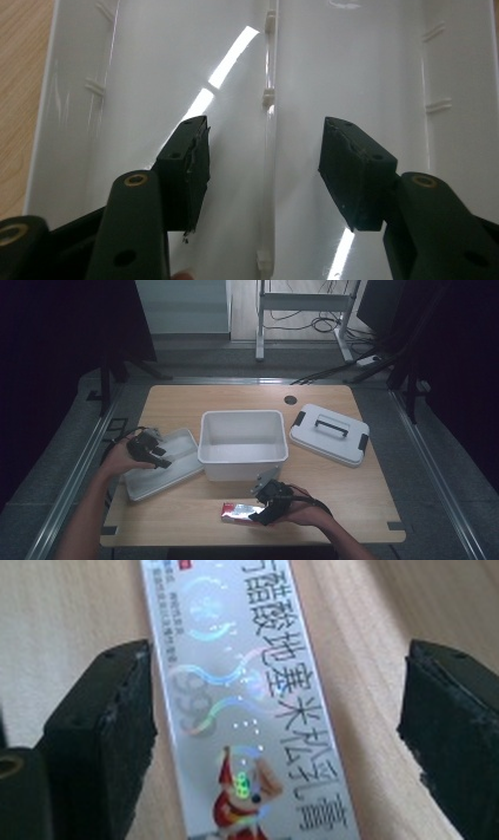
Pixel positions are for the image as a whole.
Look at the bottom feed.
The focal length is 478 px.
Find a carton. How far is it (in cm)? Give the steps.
Position in the image: (231, 572)
Edge pixels: (162, 692), (314, 658)
Apparent span = √((314 - 162)² + (692 - 658)²) = 156 px
Actual span ≈ 3.9 cm
Depth = focal length × actual span / apparent span = 478 × 3.9 / 156 = 12.0 cm
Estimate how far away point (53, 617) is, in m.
0.15
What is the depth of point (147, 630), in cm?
15.1
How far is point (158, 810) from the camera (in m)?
0.14
